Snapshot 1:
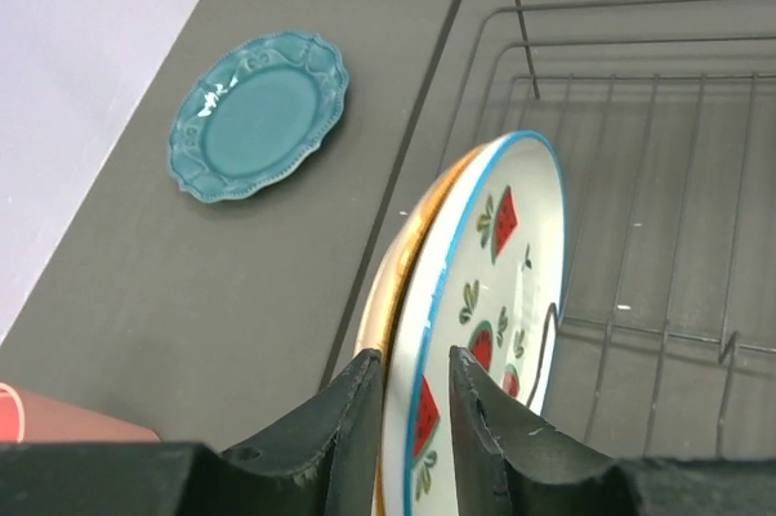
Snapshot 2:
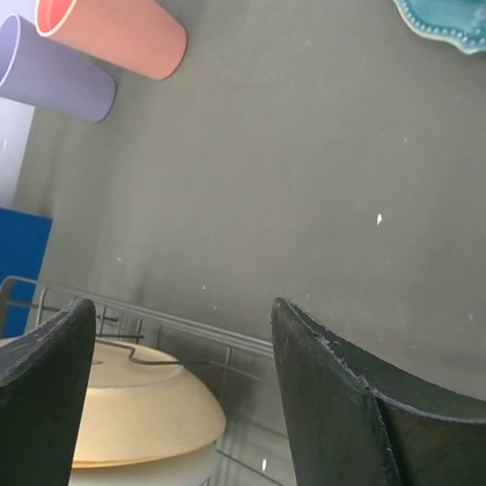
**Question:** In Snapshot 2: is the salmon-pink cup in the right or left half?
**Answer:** left

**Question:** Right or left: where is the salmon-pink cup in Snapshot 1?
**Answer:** left

